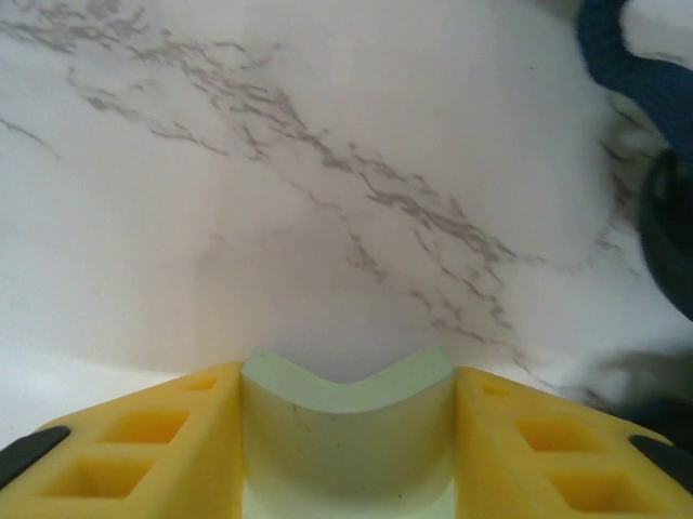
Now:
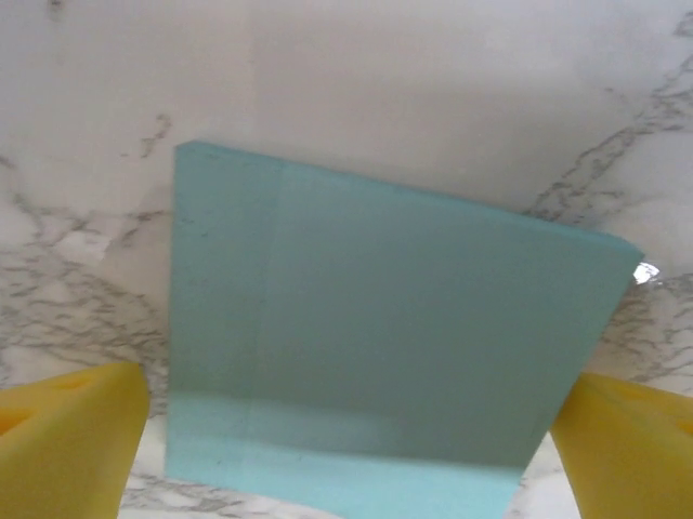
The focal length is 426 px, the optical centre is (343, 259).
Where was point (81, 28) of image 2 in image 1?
out of view
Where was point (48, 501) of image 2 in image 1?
on the gripper
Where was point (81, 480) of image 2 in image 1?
on the gripper
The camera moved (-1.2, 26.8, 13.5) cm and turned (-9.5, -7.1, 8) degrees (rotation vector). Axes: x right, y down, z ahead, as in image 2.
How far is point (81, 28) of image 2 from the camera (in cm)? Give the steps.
Match in image 1: out of view, so can't triangulate
Depth: about 7.1 cm
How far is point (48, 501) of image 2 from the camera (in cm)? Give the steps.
Match in image 1: it moves with the camera, so can't triangulate
Depth: about 6.6 cm
